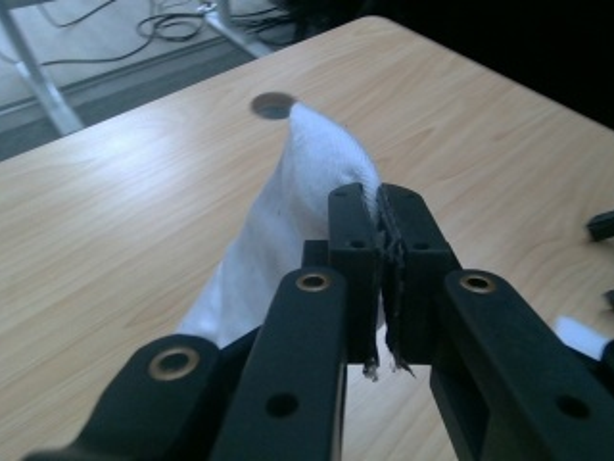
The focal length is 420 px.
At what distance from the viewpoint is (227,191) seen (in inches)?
14.07

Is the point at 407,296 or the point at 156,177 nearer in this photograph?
the point at 407,296

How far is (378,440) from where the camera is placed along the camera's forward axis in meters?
0.233

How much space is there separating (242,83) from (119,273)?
0.832ft

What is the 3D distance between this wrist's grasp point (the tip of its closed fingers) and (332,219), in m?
0.021

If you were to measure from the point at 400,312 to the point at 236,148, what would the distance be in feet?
1.085

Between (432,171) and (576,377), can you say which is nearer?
(576,377)

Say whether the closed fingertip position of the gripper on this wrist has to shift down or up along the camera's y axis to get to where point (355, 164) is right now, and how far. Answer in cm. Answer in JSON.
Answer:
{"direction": "up", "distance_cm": 2.2}

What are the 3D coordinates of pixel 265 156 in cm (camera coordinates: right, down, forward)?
(-3.6, -6.7, 38.5)

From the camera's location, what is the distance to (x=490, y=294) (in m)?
0.069

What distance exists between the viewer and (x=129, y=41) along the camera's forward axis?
5.399 ft

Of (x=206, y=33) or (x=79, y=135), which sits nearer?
(x=79, y=135)

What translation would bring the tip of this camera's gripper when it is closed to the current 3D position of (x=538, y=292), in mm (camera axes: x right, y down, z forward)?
(151, 44, 183)

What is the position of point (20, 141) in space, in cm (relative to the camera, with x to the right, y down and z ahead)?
(-82.5, -25.9, 127.5)

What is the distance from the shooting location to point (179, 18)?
5.866 ft

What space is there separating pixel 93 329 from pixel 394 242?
0.250 m

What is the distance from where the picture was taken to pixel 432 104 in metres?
0.442

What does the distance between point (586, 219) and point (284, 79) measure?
0.334m

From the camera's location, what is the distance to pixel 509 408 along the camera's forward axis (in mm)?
51

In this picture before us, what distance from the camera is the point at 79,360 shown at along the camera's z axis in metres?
0.265

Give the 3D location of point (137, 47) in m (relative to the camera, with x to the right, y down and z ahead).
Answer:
(-0.635, -0.691, 1.624)

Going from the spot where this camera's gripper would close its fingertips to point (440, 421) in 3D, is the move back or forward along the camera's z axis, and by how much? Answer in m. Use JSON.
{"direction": "forward", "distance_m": 0.128}

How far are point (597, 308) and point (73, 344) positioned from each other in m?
0.358

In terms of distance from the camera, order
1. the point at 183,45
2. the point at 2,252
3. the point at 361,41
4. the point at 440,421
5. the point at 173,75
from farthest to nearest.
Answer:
the point at 183,45 > the point at 173,75 > the point at 361,41 > the point at 2,252 > the point at 440,421

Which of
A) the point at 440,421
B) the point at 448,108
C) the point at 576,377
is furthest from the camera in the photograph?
the point at 448,108

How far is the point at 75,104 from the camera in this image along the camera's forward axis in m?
1.431

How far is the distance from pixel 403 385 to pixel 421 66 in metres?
0.386
